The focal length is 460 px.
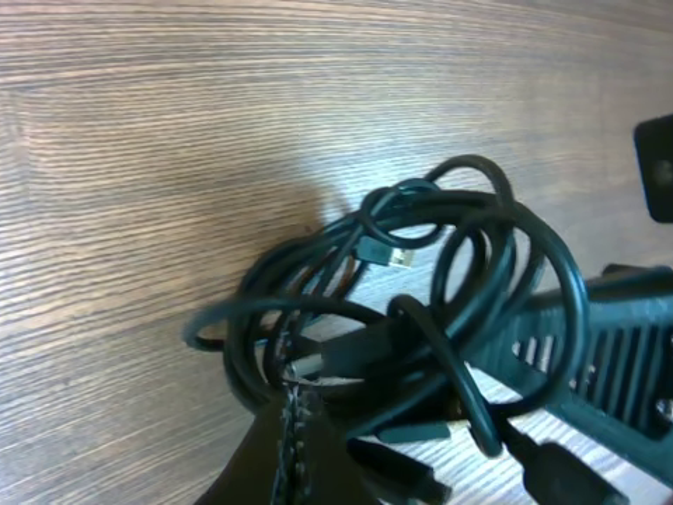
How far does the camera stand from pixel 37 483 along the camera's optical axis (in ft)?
0.55

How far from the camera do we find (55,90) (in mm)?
173

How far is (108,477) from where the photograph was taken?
184 mm

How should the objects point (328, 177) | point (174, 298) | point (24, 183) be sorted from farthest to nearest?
1. point (328, 177)
2. point (174, 298)
3. point (24, 183)

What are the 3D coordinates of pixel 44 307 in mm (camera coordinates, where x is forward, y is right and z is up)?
(171, -116, -22)

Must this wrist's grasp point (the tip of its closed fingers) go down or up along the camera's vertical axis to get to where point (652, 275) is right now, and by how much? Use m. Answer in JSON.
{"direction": "up", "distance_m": 0.026}

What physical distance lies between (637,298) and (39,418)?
217 millimetres

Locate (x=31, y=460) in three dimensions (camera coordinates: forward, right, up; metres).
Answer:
(0.168, -0.120, -0.082)

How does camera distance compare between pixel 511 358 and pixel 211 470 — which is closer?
pixel 511 358

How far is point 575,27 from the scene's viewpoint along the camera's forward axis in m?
0.39

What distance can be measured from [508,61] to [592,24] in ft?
0.43

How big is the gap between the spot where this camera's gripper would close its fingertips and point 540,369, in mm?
91

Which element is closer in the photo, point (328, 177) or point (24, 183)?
point (24, 183)

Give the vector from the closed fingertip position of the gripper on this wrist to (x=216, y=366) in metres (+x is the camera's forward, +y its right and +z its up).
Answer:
(0.118, -0.048, -0.020)

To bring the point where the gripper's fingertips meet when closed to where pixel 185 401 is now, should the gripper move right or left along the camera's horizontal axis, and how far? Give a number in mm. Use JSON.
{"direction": "left", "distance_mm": 61}

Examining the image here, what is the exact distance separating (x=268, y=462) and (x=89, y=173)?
162 millimetres

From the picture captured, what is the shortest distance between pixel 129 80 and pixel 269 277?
108 millimetres

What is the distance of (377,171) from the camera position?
0.27 metres

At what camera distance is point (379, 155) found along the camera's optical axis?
271mm

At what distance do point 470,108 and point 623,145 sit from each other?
212 millimetres

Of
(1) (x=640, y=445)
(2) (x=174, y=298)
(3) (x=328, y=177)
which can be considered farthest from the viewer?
(3) (x=328, y=177)

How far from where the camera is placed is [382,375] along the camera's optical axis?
0.482 ft

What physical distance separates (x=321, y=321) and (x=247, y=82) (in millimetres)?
129

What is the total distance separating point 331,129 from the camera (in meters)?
0.25

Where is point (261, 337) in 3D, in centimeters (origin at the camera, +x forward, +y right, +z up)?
(21.2, -3.6, -4.0)

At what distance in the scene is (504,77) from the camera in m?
0.34
